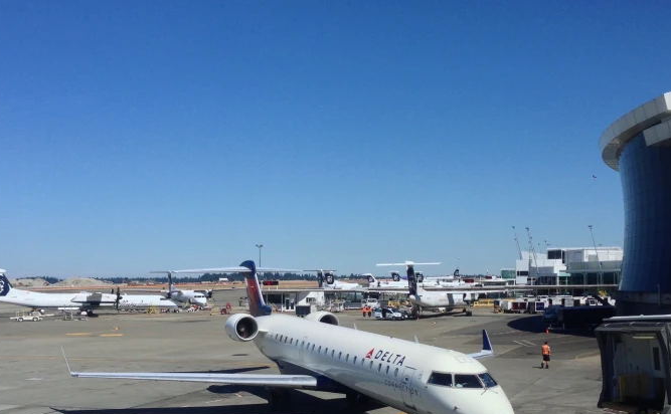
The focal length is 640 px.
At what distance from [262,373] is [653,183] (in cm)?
3440

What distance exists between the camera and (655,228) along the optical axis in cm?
4892

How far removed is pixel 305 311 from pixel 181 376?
1139 inches

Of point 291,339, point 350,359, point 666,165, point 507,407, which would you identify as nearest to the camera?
point 507,407

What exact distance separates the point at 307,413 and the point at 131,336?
4005cm

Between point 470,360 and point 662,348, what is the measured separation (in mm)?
4821

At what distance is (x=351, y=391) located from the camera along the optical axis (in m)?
22.2

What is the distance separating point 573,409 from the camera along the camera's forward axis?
2319cm

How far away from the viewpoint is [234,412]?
77.7 feet

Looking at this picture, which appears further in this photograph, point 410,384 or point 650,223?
point 650,223

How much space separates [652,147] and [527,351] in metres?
19.4

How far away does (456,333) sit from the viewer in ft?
185

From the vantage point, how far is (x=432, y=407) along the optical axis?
1674 centimetres

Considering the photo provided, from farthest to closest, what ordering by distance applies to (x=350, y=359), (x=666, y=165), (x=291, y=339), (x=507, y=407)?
(x=666, y=165)
(x=291, y=339)
(x=350, y=359)
(x=507, y=407)

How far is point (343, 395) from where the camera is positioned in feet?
85.8

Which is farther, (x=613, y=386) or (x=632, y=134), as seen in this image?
(x=632, y=134)

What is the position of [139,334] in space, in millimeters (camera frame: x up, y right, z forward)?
(-12107, -18637, 60759)

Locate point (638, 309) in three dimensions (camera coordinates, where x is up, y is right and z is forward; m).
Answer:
(-8.08, 23.70, 49.45)

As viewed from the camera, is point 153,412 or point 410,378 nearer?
point 410,378

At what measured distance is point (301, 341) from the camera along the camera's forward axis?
25277 millimetres

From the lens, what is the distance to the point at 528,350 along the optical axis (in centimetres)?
4269

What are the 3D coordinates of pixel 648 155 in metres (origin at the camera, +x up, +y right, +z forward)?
(4.05, 24.52, 49.76)

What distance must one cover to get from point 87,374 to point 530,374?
69.2 ft
